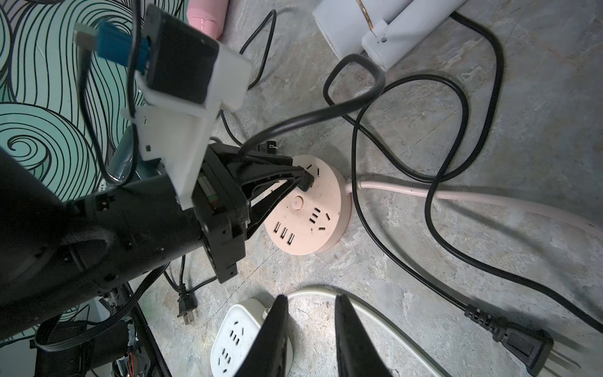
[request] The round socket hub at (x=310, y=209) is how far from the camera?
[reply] 23.5 centimeters
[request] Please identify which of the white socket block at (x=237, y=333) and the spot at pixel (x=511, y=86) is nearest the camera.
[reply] The spot at pixel (x=511, y=86)
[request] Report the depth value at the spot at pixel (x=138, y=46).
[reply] 9.1 centimeters
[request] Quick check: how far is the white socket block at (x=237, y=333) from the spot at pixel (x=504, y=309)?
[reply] 26.6 centimeters
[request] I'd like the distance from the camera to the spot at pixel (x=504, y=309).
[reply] 16.6 centimeters
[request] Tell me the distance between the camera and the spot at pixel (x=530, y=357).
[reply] 14.6 centimeters
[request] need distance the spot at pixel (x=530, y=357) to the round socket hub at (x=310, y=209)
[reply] 19.5 centimeters
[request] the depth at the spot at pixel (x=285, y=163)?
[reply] 20.5 centimeters
